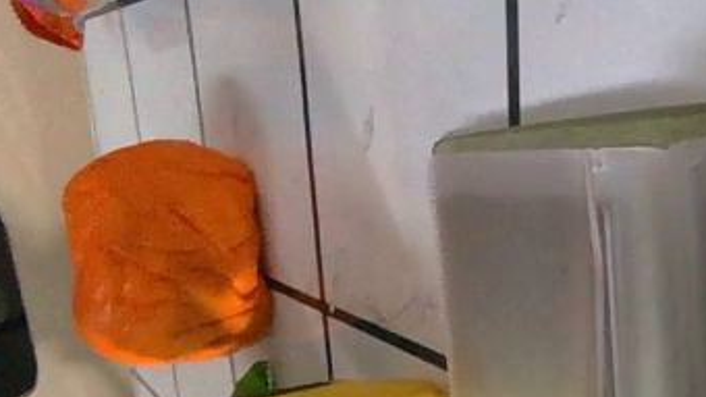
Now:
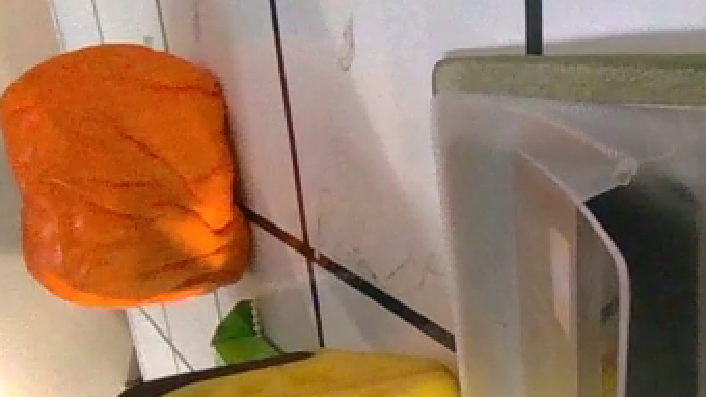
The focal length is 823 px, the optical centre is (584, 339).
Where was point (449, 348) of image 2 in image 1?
[442, 368]
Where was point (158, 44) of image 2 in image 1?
[198, 142]
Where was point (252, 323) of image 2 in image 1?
[266, 381]
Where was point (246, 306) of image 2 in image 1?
[261, 367]
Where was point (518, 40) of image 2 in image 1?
[501, 112]
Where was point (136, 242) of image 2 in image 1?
[175, 302]
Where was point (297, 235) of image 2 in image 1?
[315, 294]
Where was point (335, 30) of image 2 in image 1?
[356, 118]
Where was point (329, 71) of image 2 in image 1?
[350, 151]
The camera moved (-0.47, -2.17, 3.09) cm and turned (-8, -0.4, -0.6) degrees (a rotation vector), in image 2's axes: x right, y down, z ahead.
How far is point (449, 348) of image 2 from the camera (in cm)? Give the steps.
Match in image 1: (442, 368)
Lens distortion: small
With the camera's turn undone = (442, 368) rotated by (8, 0.4, 0.6) degrees = (448, 251)
Disparity in y = 251 - 348 = -97 px
Pixels from centre = 251 - 339 = -88 px
Depth = (focal length * move down - pixels from centre * move ahead) / disparity = (823 * (-2.17) - (-88) * 3.09) / (-97) = (-1785.91 - (-271.92)) / (-97) = -1513.99 / (-97) = 15.6 cm
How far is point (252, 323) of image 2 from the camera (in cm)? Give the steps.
Match in image 1: (266, 381)
Lens distortion: small
With the camera's turn undone = (266, 381) rotated by (8, 0.4, 0.6) degrees = (272, 263)
Disparity in y = 263 - 323 = -60 px
Pixels from centre = 263 - 339 = -76 px
Depth = (focal length * move down - pixels from centre * move ahead) / disparity = (823 * (-2.17) - (-76) * 3.09) / (-60) = (-1785.91 - (-234.84)) / (-60) = -1551.07 / (-60) = 25.9 cm
